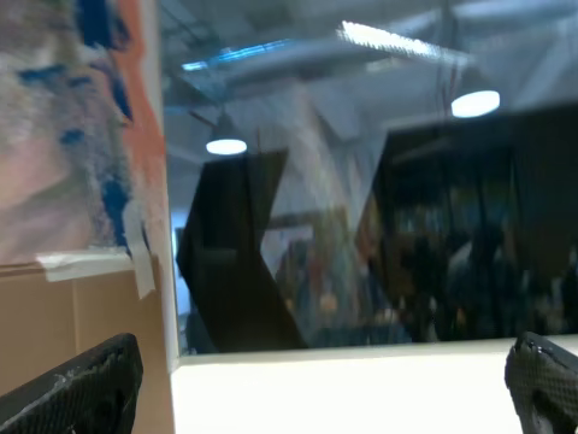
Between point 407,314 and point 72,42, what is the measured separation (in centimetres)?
79.4

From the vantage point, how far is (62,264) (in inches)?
25.47

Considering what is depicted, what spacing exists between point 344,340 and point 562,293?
0.412 meters

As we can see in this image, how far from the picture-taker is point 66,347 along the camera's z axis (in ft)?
2.082

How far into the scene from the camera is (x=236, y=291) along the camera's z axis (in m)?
0.861

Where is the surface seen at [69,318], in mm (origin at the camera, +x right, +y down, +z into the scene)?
(-349, 162, 645)

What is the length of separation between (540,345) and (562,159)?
0.759m

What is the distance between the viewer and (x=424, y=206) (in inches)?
29.50

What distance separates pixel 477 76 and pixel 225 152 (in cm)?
54.4

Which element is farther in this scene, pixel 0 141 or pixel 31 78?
pixel 31 78

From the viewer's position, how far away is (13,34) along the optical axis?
0.624 metres

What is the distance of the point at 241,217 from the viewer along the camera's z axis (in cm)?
86.6

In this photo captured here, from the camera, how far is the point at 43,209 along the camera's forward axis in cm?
63.2

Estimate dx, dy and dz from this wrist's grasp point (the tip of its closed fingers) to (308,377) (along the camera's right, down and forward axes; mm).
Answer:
(34, 280, 665)

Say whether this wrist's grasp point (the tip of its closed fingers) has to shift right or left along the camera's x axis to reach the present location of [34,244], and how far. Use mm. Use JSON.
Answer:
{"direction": "left", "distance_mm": 386}

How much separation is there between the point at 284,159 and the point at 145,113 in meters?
0.325

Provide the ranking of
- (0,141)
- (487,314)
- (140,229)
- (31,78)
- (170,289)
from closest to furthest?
(0,141), (31,78), (487,314), (140,229), (170,289)

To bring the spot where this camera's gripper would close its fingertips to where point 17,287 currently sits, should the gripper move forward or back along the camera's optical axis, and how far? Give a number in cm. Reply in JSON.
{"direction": "forward", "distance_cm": 48.3}

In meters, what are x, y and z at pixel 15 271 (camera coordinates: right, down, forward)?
(-0.386, 0.077, 0.577)

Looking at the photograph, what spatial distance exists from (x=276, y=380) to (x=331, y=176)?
0.426 metres

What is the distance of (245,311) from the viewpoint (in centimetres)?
85.2

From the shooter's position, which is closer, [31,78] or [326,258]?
[31,78]

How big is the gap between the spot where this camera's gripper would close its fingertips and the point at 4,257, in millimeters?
619

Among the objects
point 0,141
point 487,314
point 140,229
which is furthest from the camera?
point 140,229

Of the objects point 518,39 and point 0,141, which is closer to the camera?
point 0,141

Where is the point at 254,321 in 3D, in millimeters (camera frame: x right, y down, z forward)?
(-72, 223, 844)

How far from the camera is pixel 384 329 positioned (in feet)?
2.488
